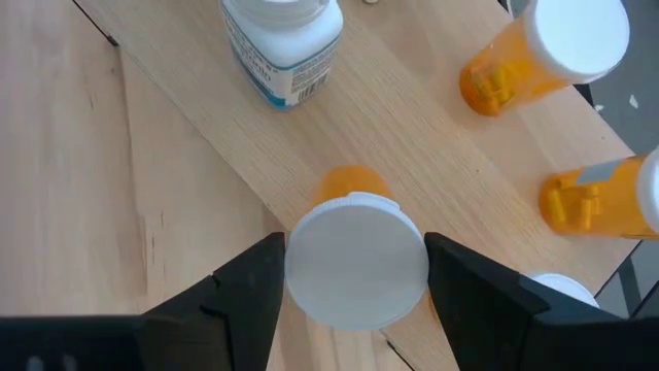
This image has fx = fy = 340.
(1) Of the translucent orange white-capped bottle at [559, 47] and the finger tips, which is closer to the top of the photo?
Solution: the translucent orange white-capped bottle at [559, 47]
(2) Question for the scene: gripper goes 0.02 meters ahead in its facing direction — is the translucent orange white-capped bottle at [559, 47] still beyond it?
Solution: yes
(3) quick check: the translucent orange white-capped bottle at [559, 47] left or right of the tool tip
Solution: right
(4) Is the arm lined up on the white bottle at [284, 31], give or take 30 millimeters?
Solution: no
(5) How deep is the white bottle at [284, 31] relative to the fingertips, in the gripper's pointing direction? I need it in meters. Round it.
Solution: 0.04 meters
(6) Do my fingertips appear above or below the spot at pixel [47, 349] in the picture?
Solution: above
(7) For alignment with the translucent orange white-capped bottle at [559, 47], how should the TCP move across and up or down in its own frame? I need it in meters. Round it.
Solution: 0.09 meters right / 0.06 meters up
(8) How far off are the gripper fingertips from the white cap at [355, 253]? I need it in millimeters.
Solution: 10 millimeters
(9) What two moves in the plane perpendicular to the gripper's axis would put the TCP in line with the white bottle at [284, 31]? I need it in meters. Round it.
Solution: 0.03 meters left / 0.07 meters up
